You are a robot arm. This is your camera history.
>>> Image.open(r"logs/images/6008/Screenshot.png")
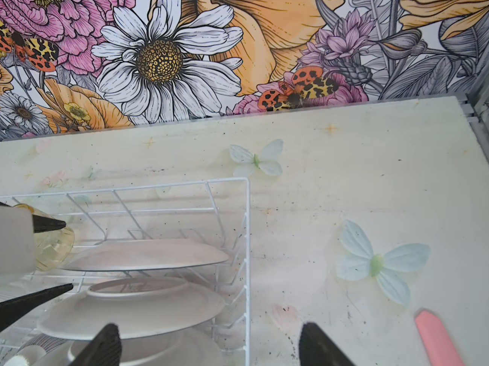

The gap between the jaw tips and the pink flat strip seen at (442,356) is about 0.321 m.
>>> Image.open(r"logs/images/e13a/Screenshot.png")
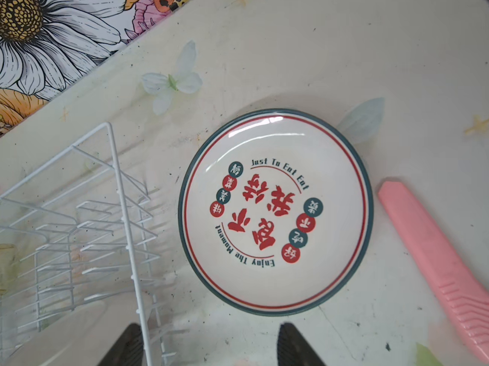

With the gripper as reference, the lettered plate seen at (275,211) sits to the right.
